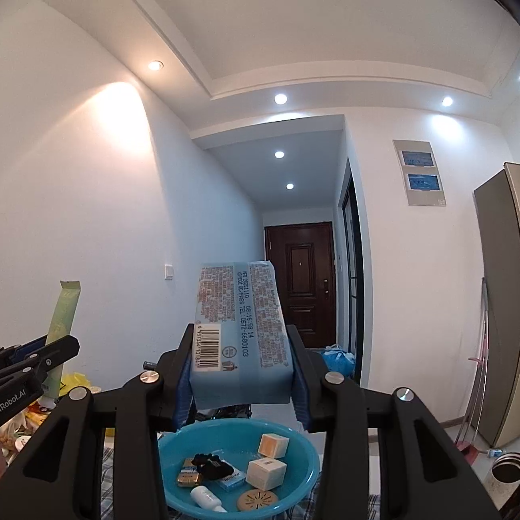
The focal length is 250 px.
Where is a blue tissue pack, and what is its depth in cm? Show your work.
Pixel: (241, 340)
Edges: (193, 336), (287, 332)
Size in pixels = √((287 − 193)² + (336 − 332)²) = 94 px
Real size ≈ 3.8 cm
Distance = focal length × real size / size in pixels = 250 × 3.8 / 94 = 10.1 cm
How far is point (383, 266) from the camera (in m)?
1.330
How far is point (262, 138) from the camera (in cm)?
187.6
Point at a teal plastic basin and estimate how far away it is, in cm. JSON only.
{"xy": [299, 444], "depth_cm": 42.6}
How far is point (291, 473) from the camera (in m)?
0.381
